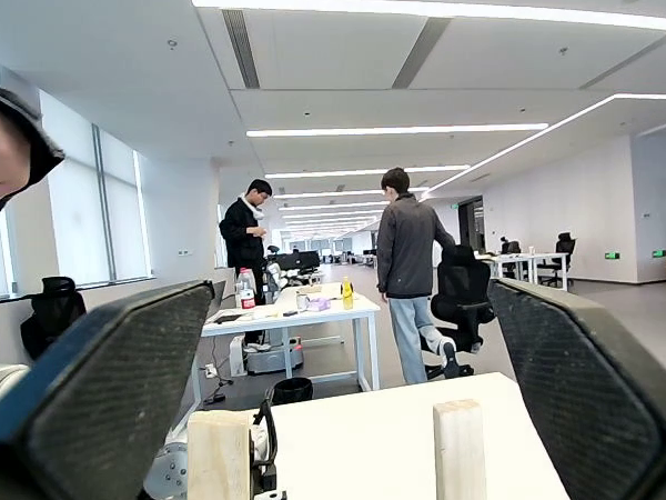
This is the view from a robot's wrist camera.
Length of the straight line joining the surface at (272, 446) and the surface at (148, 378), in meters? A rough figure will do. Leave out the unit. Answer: 0.33
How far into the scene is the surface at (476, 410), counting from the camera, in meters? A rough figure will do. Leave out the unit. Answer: 0.26
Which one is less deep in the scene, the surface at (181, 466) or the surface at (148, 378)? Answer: surface at (148, 378)
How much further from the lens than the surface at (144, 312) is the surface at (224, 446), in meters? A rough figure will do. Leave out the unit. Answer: 0.18
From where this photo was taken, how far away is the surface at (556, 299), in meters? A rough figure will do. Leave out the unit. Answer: 0.07
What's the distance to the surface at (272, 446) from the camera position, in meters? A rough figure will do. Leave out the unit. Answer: 0.34
